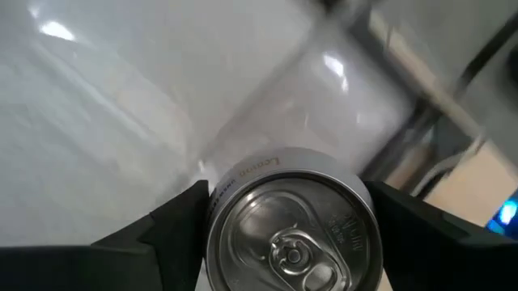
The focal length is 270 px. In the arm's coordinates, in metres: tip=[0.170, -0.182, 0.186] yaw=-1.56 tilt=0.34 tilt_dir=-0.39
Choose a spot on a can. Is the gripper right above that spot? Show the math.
Can: at (294, 241)
Going straight down, the gripper lands at: (287, 191)
Offset right in the picture ≈ -0.004 m
Offset up in the picture ≈ -0.011 m
Picture right, in the arm's axes = (cos(yaw), sin(yaw)) = (cos(-1.56), sin(-1.56)) = (0.011, -1.000)
Picture up, in the arm's axes = (-sin(yaw), cos(yaw)) = (1.000, 0.011)
Move = offset right · picture right + offset up · picture up = -0.004 · (0.011, -1.000) + (-0.011) · (1.000, 0.011) = (-0.011, 0.004) m
Goal = tip + move = (0.170, -0.182) + (-0.011, 0.004) = (0.159, -0.178) m
Length of the move = √((-0.011)² + 0.004²) = 0.012 m
Lined up (within 0.02 m)? 0.012 < 0.02, so yes
